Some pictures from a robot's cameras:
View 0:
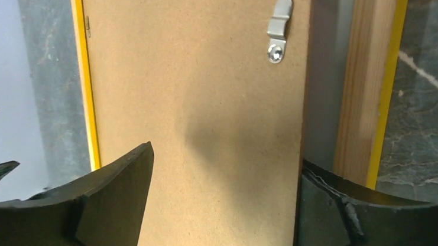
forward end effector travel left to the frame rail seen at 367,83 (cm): 0.7
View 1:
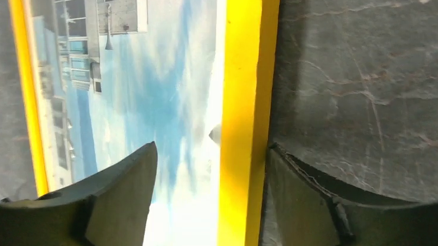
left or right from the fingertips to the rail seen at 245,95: right
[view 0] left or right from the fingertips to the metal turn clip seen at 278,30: right
